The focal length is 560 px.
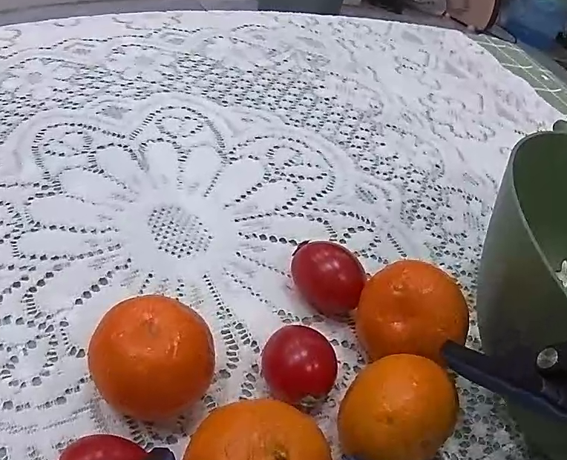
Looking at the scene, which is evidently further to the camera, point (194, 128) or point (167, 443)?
point (194, 128)

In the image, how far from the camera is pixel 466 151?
0.40m

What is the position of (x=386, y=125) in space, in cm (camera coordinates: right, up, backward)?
(7.4, 7.7, -39.2)

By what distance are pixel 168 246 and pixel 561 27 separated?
8.437ft

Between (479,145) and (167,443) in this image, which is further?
(479,145)

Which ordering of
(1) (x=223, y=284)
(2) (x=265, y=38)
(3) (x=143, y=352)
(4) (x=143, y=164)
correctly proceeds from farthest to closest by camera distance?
(2) (x=265, y=38) → (4) (x=143, y=164) → (1) (x=223, y=284) → (3) (x=143, y=352)

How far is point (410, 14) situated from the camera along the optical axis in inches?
80.10

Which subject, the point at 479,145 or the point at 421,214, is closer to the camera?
the point at 421,214

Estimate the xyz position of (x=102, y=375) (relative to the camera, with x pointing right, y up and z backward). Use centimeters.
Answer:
(-6.0, -4.7, -17.1)

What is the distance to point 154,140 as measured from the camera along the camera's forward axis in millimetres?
314

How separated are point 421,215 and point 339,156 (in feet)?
0.21

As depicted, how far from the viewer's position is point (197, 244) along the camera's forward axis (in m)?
0.26

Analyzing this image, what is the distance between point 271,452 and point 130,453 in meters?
0.04

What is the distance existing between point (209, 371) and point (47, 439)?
6.4 centimetres

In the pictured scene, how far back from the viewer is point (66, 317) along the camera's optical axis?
21.3 cm

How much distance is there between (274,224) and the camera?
0.28 m

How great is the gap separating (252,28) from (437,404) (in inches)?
15.22

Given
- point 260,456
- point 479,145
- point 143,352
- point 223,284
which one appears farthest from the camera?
point 479,145

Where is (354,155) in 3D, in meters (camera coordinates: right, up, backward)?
(0.045, 0.048, -0.349)

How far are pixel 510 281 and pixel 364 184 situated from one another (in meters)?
0.14

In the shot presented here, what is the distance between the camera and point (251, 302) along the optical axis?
0.24 m

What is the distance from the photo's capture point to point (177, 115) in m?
0.34

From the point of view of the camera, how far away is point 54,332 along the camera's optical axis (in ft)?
0.67
